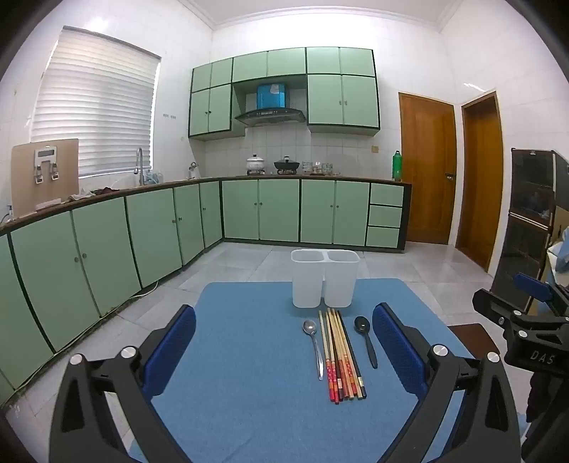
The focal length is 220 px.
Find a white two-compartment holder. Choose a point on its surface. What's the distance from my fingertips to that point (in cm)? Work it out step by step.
Where the fingertips would meet: pixel (284, 298), depth ≈ 13.1 cm
White two-compartment holder: pixel (324, 278), depth ≈ 46.9 cm
Ahead = object depth - fingertip depth = 46.9 - 13.1 = 33.8 cm
Right of the fingertips ≈ 8.9 cm
Down from the fingertips ≈ 4.6 cm
Straight-line distance = √(ahead² + right² + down²) = √(33.8² + 8.9² + 4.6²) = 35.3 cm
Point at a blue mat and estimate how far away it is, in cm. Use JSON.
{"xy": [249, 374], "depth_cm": 30.3}
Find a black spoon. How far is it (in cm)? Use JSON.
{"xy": [366, 340], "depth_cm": 36.8}
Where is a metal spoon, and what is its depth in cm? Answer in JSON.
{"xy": [315, 344], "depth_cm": 37.0}
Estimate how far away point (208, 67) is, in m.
2.05
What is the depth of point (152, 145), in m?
1.86
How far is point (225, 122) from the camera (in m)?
2.27
